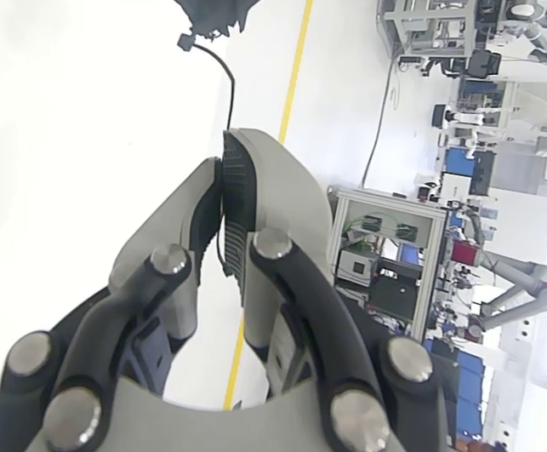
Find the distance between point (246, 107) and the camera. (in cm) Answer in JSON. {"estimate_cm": 194.5}
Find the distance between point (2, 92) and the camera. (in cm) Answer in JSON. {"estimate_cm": 31.4}
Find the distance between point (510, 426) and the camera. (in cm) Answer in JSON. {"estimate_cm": 579.1}
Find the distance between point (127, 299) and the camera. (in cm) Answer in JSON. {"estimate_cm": 8.0}
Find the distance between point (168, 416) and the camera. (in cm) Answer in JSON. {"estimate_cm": 6.6}
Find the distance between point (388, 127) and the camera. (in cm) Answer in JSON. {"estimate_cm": 448.0}
